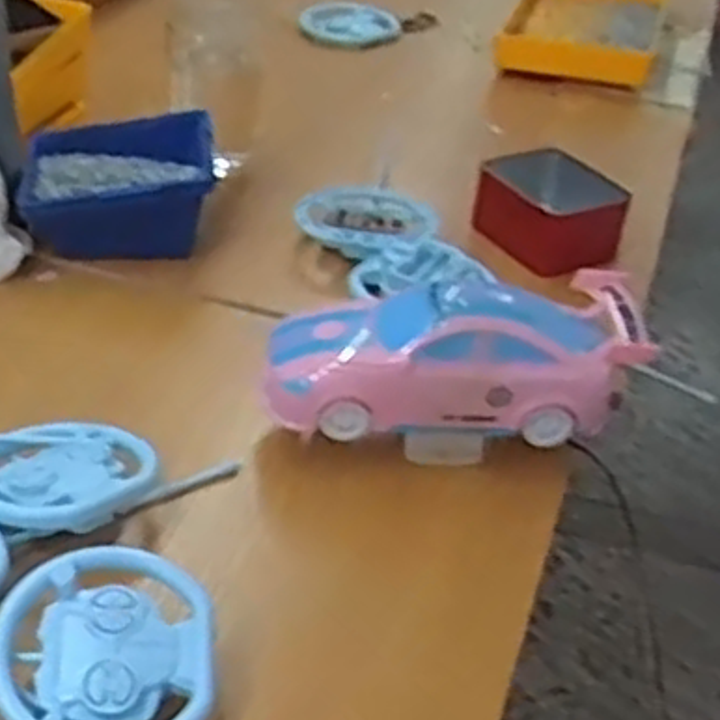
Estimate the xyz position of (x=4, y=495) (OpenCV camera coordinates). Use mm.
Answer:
(-182, 69, 575)

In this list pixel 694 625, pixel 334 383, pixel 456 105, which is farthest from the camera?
pixel 694 625

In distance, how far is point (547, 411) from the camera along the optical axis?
64.6 centimetres

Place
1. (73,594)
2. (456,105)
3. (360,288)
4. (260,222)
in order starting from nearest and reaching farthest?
1. (73,594)
2. (360,288)
3. (260,222)
4. (456,105)

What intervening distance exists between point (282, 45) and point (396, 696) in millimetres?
722

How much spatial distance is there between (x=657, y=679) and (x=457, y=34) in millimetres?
861

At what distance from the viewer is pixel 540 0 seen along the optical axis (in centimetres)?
120.2

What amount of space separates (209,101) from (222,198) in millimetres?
94

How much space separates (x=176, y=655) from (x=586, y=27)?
2.883 feet

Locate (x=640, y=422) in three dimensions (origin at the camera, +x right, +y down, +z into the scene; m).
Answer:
(0.421, 0.098, 1.810)

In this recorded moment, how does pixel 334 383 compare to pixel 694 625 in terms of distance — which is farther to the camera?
pixel 694 625

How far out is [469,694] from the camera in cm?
53.2

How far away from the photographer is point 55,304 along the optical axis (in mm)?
796

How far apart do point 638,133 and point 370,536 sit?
577mm

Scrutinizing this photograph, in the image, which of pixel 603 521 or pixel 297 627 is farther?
pixel 603 521

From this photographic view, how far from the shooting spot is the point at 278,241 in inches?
34.54

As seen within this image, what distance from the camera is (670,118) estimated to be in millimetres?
1064

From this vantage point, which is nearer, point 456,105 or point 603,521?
point 456,105

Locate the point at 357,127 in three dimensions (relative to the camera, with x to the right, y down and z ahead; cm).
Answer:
(-0.5, -20.6, 106.1)

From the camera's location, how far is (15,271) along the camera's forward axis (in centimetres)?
79.8

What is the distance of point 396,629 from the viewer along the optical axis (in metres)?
0.578

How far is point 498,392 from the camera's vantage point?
638mm

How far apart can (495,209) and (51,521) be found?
43.3 centimetres
